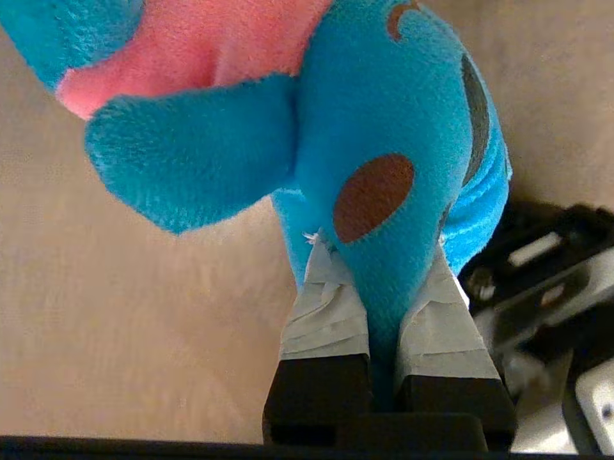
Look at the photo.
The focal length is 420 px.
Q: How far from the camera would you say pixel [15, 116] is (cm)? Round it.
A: 42 cm
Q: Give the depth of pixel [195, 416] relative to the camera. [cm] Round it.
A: 65 cm
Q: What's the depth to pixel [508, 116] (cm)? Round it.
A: 60 cm
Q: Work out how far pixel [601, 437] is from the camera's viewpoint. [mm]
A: 325 mm
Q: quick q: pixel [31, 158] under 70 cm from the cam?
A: yes
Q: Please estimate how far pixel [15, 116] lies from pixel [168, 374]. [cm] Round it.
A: 42 cm
